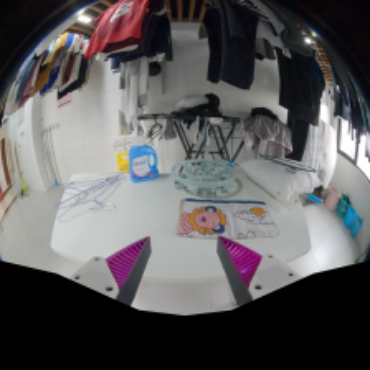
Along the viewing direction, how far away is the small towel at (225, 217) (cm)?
48.3

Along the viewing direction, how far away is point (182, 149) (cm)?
189.8

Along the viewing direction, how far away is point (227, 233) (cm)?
41.6

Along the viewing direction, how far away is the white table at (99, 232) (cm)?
40.0

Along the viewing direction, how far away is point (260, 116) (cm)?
112.4

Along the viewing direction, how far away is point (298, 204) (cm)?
55.2

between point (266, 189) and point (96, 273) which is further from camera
point (266, 189)

